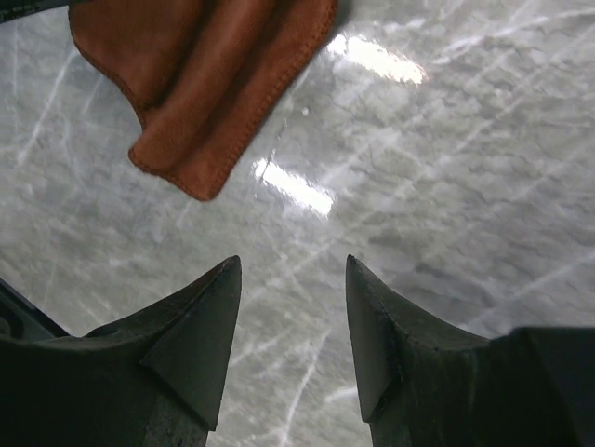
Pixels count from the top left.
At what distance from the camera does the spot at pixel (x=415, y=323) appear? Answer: 82mm.
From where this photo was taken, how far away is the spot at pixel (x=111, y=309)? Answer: That's 284mm.
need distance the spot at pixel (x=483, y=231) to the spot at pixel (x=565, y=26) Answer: That's roughly 91mm.
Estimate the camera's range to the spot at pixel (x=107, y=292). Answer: Depth: 282mm.
